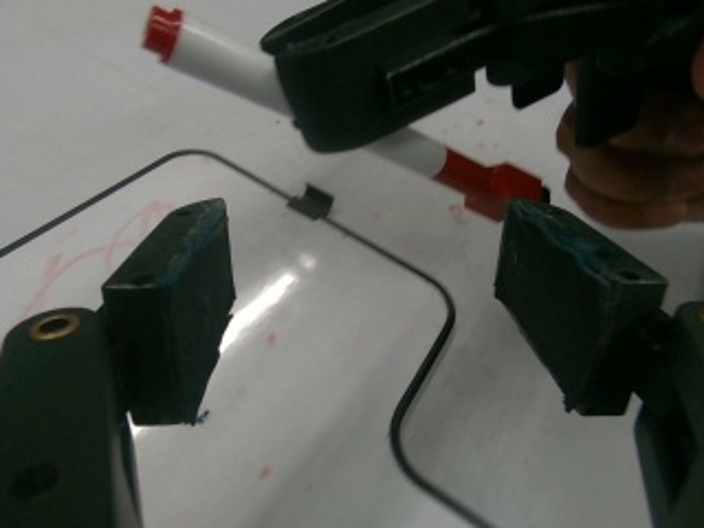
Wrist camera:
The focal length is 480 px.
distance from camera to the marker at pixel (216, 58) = 9.8 cm
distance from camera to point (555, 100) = 37.5 cm
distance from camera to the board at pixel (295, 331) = 18.6 cm
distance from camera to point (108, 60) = 29.3 cm
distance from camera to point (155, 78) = 29.1 cm
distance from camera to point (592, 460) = 17.7 cm
